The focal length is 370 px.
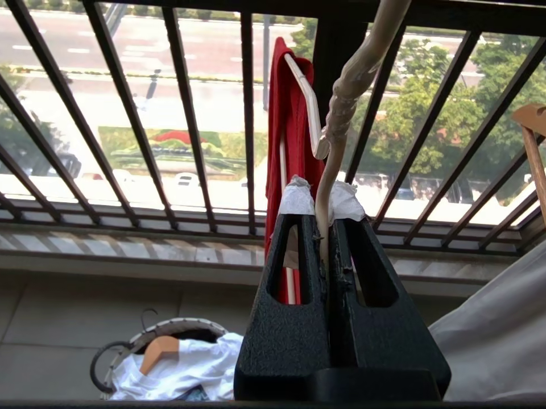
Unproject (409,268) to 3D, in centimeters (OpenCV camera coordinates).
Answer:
(44.6, 20.8, 117.4)

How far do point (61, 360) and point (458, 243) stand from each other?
4.828 ft

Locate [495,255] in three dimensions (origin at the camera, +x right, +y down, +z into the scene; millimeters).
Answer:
(742, 171, 1184)

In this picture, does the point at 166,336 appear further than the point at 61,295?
No

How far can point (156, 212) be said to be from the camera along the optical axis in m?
1.207

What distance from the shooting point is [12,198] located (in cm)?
124.1

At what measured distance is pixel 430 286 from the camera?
1.212 m

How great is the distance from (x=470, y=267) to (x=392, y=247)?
26.4 cm

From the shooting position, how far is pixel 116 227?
4.001ft

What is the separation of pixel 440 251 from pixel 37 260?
1.394m

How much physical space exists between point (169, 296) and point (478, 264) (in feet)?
3.694

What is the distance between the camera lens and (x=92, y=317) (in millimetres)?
1422

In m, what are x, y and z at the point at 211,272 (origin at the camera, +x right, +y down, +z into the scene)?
(-0.218, 0.245, 1.325)

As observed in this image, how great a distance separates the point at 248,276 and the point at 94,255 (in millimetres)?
523

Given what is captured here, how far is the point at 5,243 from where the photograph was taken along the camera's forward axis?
1272mm

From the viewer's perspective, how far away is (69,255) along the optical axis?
49.78 inches

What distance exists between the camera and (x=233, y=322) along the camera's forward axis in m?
1.366

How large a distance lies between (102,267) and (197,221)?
432 mm

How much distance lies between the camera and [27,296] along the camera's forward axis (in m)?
1.466

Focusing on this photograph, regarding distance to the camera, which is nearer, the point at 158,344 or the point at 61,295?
the point at 158,344
